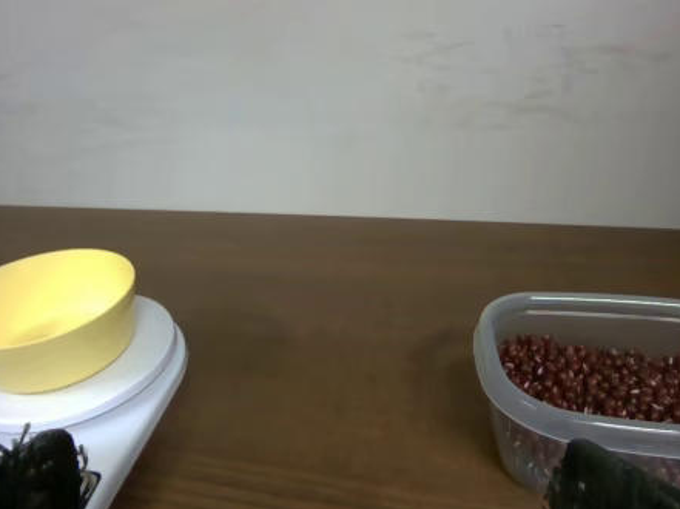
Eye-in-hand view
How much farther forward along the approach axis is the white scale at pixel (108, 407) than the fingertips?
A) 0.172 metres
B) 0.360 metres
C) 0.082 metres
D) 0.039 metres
A
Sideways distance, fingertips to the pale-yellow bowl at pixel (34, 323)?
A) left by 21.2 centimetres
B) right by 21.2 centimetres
A
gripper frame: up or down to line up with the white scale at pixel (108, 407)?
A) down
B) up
A
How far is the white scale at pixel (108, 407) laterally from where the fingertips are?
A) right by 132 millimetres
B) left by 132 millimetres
B
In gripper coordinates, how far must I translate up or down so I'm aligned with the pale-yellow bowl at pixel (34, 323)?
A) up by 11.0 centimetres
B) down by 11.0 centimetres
B
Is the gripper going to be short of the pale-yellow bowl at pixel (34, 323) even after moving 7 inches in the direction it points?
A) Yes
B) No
A
